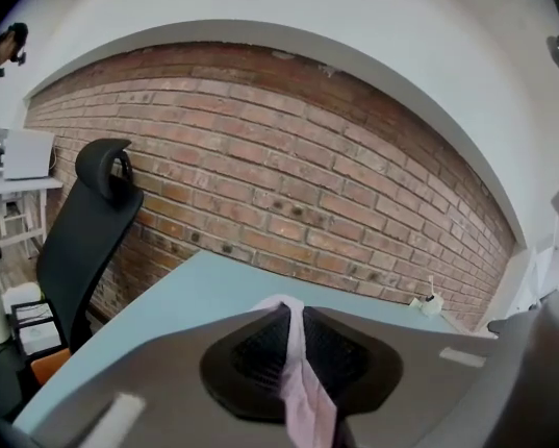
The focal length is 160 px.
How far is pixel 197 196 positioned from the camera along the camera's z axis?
0.451 m

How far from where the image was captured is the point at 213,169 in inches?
17.25

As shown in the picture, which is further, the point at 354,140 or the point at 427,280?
the point at 427,280

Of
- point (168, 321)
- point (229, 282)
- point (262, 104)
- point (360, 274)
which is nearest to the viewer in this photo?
point (168, 321)

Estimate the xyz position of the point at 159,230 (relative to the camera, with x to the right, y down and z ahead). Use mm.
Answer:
(-405, 19, 468)

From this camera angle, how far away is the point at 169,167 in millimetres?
437

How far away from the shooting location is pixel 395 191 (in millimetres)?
438

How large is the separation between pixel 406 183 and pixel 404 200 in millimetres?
59

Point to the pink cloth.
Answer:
[301,373]

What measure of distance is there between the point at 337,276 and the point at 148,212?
67.9cm

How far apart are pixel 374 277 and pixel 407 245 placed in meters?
0.175

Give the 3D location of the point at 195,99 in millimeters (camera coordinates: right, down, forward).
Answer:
(-275, -398, 403)

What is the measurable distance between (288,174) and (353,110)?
0.295 m

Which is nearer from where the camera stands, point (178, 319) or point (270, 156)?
point (178, 319)

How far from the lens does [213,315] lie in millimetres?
250

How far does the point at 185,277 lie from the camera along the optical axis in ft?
1.058

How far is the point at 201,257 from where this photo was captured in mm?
429

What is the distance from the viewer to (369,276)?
48.4 cm
